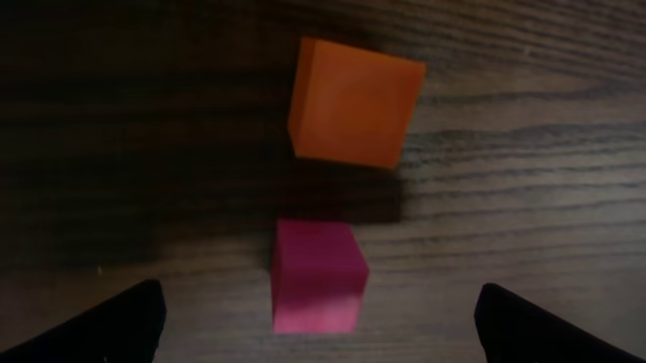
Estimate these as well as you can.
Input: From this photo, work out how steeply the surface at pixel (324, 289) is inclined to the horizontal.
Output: Approx. 2°.
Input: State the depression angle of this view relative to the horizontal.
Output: Approx. 63°.
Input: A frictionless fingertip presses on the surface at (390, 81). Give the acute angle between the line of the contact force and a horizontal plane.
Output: Approx. 89°.
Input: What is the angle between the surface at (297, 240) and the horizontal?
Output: Approx. 89°.
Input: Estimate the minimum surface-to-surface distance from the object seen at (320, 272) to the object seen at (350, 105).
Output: Approx. 3.0cm.
